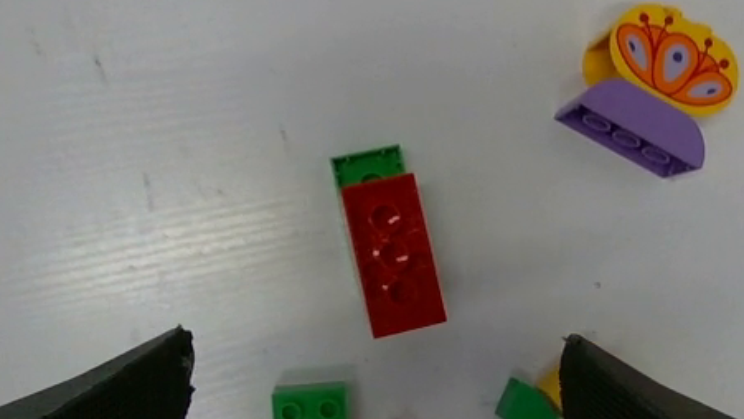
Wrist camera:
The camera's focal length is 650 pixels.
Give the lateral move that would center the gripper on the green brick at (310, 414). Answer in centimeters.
The side-to-side move that centers the gripper on the green brick at (310, 414) is 3.2 cm left.
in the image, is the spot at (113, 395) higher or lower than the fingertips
The spot at (113, 395) is lower in the image.
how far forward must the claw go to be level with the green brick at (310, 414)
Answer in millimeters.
The green brick at (310, 414) lies ahead of the gripper tips, along the gripper axis, by 46 mm.
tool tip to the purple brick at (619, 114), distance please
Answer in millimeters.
The distance from the fingertips to the purple brick at (619, 114) is 187 mm.
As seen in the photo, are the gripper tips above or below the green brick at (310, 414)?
The gripper tips appear above the green brick at (310, 414) in the photo.
